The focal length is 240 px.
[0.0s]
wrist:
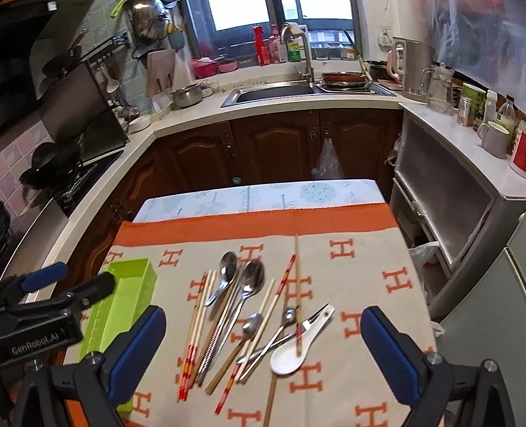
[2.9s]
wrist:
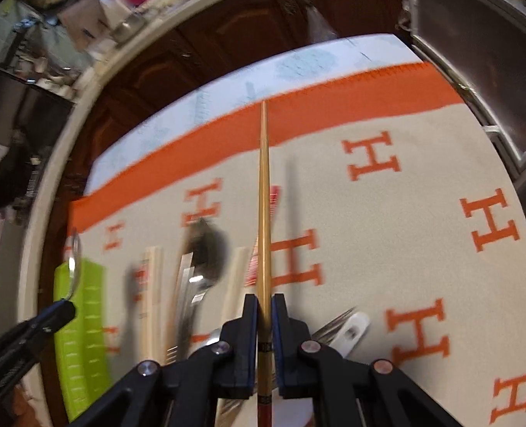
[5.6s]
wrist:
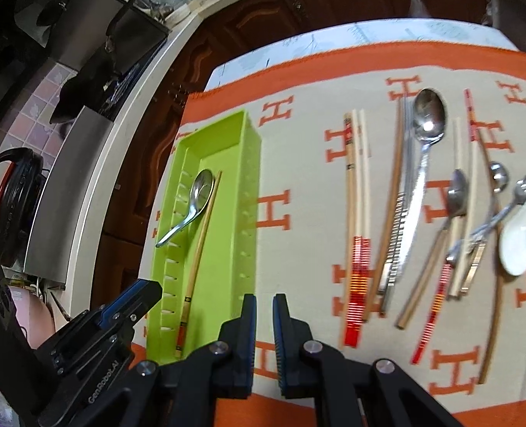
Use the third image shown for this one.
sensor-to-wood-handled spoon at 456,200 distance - 149 mm
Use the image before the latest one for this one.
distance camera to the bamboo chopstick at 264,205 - 140 mm
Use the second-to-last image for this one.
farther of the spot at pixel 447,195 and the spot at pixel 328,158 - The spot at pixel 328,158
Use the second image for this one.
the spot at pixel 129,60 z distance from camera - 583 mm
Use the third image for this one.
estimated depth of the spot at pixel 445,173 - 170 mm
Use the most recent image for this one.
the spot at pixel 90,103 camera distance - 544 mm
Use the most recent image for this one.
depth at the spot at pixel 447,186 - 165 mm
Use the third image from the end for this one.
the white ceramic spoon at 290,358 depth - 280 mm
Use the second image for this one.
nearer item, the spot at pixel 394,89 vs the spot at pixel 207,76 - The spot at pixel 394,89
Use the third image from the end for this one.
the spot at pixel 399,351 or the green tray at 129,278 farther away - The green tray at 129,278
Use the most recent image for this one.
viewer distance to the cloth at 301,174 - 247 mm
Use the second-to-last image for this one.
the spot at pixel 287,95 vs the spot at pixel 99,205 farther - The spot at pixel 99,205
